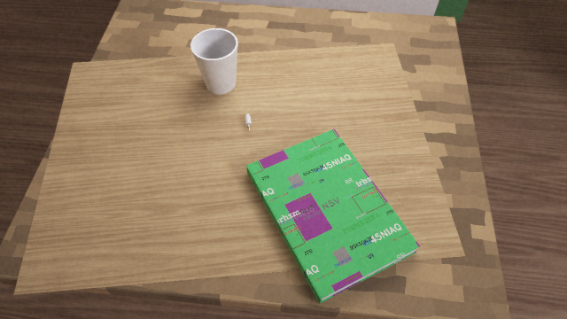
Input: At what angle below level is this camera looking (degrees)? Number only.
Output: 56
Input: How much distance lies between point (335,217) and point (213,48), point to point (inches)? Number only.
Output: 14.8
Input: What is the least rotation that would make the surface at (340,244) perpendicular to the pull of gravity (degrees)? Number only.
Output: 0
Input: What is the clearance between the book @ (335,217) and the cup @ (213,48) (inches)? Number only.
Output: 6.7
